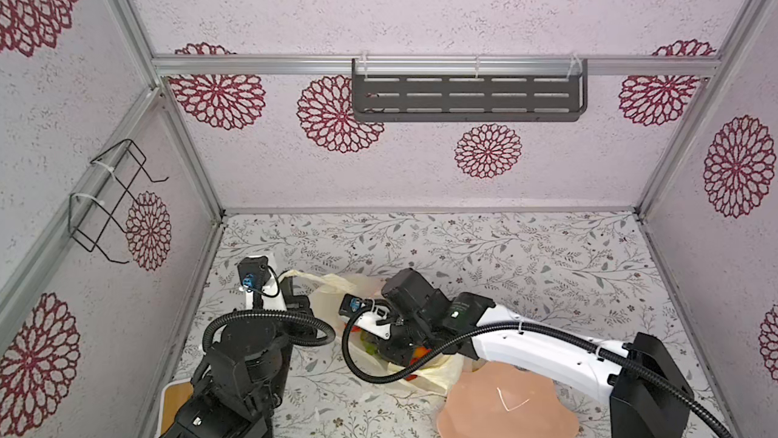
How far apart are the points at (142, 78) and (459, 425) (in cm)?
94.6
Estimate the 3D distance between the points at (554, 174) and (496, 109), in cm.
33.6
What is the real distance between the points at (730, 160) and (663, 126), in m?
0.182
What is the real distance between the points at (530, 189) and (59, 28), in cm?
104.7
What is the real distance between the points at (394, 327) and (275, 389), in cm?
24.3
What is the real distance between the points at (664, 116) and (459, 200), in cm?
53.4
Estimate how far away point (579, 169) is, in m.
1.187
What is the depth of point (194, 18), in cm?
88.0
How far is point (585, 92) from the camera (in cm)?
92.5
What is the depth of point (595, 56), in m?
0.943
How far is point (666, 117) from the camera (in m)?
1.071
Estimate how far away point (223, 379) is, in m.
0.492
